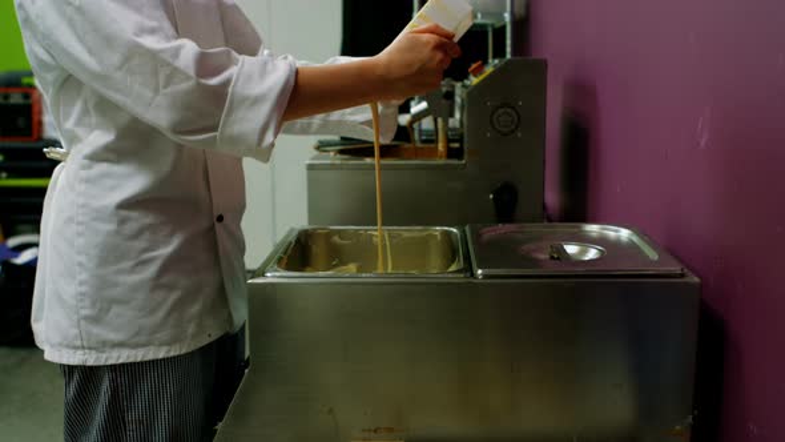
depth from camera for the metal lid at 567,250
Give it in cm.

About 156.5 cm.

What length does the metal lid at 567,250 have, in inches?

About 11.8 in.

